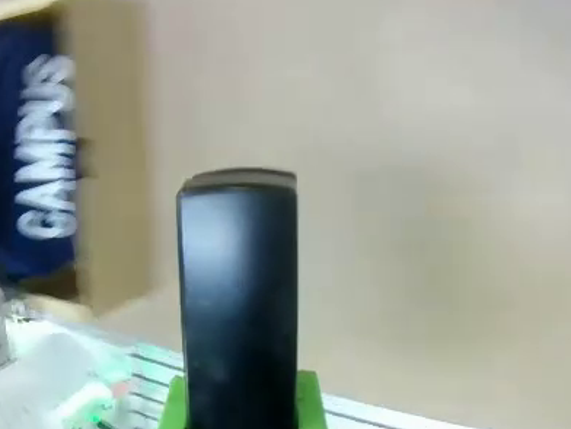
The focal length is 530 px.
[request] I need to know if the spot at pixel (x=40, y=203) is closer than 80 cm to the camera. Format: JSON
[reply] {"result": true}
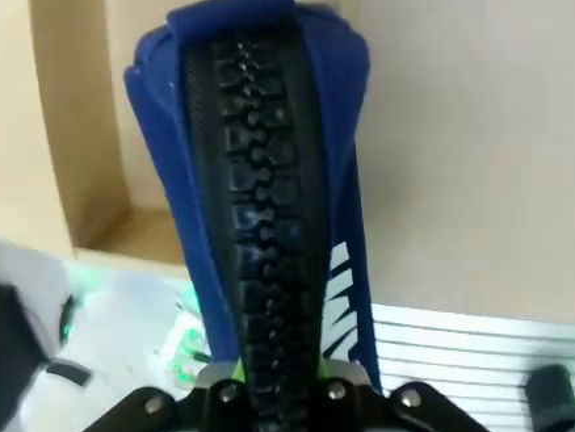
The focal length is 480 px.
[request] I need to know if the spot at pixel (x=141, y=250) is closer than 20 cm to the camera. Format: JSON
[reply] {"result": false}
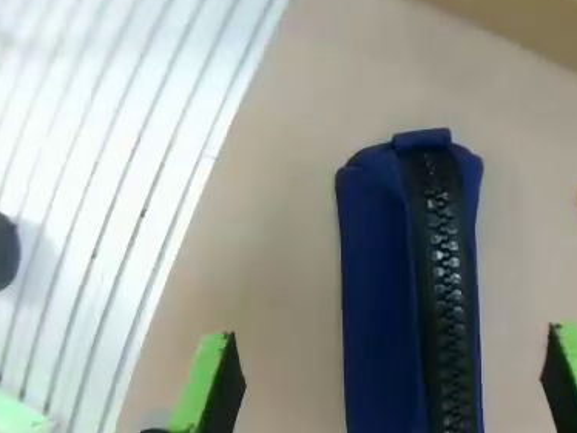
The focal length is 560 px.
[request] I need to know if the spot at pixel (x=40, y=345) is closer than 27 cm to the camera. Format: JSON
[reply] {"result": false}
